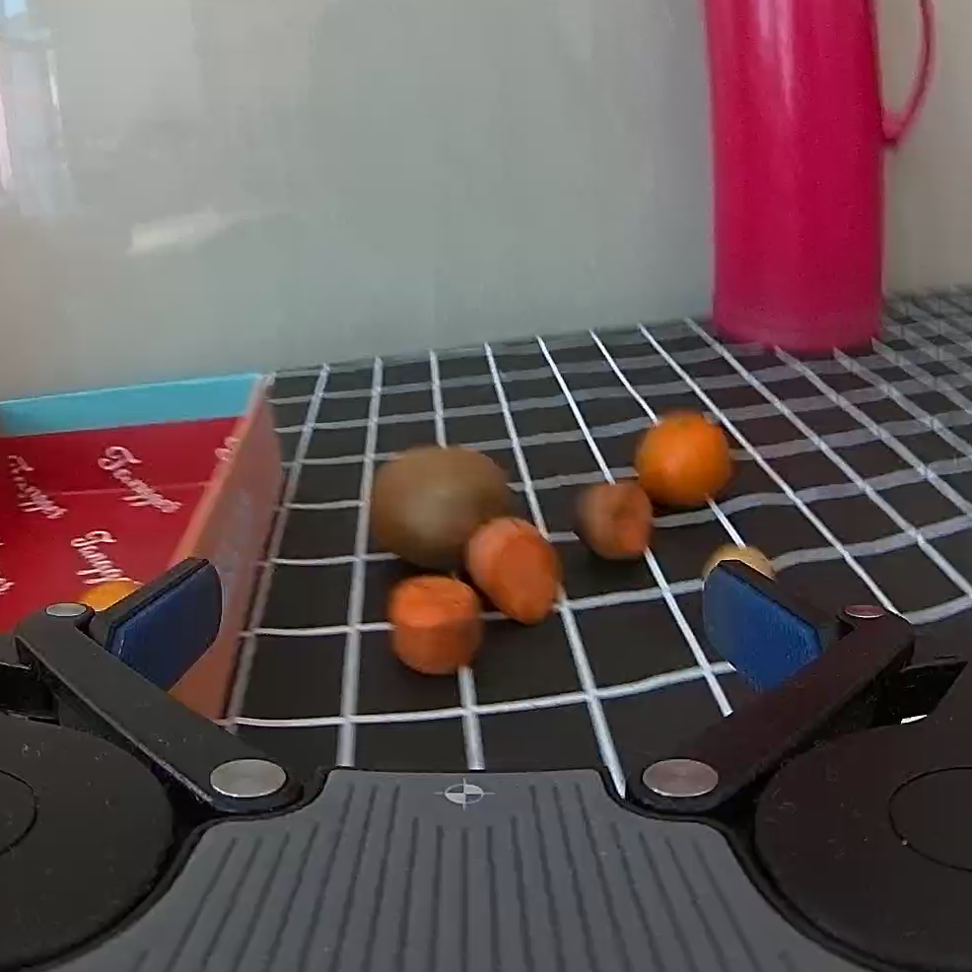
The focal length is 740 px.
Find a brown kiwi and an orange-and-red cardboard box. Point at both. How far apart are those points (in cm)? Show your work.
Brown kiwi: pixel (435, 497), depth: about 27.1 cm
Orange-and-red cardboard box: pixel (40, 501), depth: about 35.5 cm
Gap in the image plane: about 22.4 cm
Depth gap = 35.5 - 27.1 = 8.4 cm
Total distance = sqrt(gap in the image plane^2 + depth gap^2) = sqrt(22.4^2 + 8.4^2) = 23.9 cm
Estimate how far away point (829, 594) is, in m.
0.242
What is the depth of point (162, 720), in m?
0.068
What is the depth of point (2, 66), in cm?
46.1
